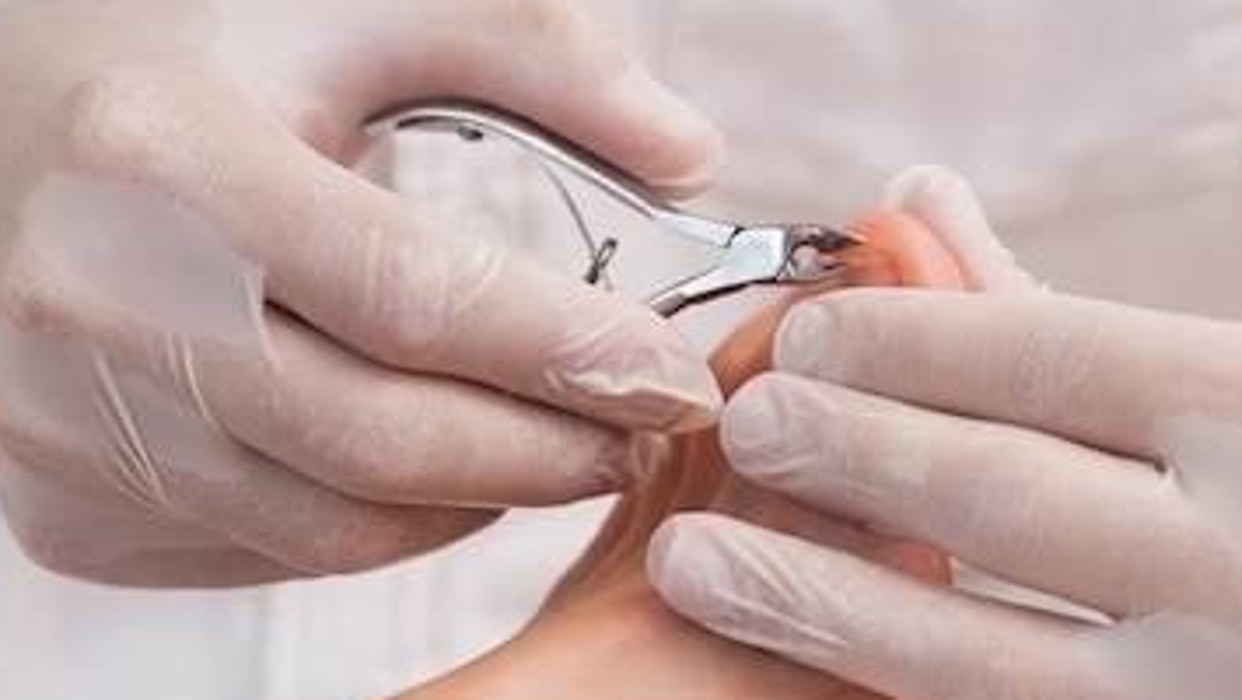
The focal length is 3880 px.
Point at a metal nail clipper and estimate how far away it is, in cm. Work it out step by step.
Pixel: (600, 176)
Endpoints: (393, 110), (841, 274)
Size in the image = sqrt((841 - 393)**2 + (274 - 110)**2) = 477 px
Real size ~ 8.5 cm
Depth = focal length * real size / size in the image = 3880 * 8.5 / 477 = 69.1 cm
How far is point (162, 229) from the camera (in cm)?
71.4
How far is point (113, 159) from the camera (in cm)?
71.4
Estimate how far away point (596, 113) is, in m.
0.707
